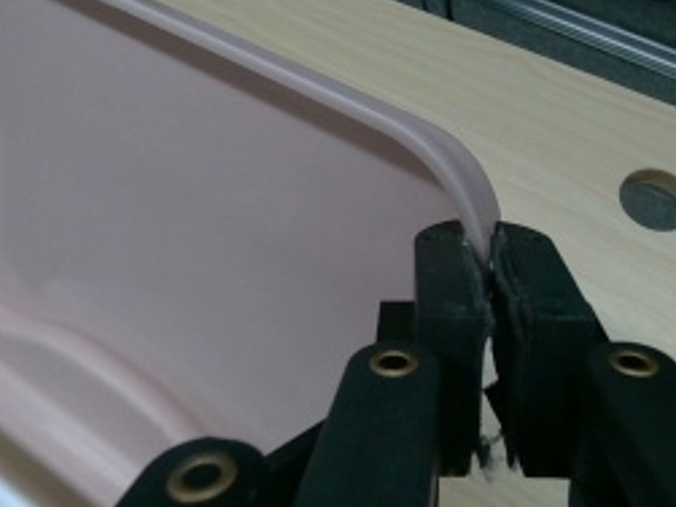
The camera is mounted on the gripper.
What's the distance from my viewpoint to the spot at pixel column 504, row 63? 44.1 cm
At what distance from the camera does the spot at pixel column 669, row 9 appear? 127.3 cm
Say which is more distant from the camera: the spot at pixel column 572, row 335 or the spot at pixel column 620, row 36. the spot at pixel column 620, row 36
